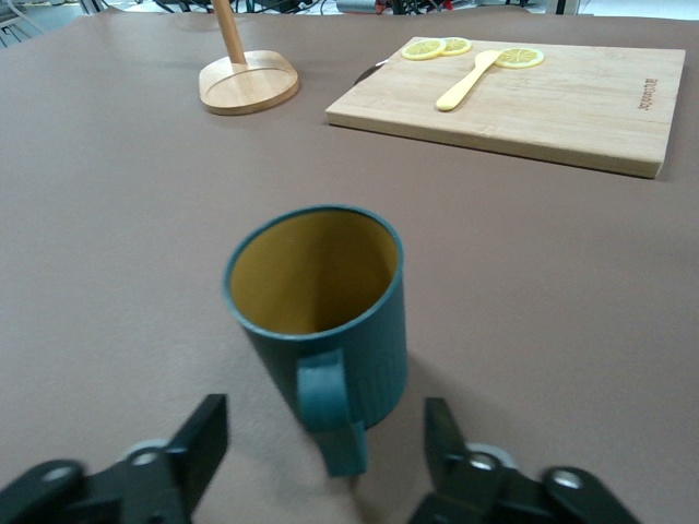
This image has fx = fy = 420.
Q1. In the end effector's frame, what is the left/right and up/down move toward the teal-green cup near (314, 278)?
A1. Left: 1.3 centimetres, up: 4.7 centimetres.

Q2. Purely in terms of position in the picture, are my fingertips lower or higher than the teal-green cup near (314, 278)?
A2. Lower.

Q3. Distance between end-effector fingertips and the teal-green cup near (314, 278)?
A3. 10.3 centimetres.

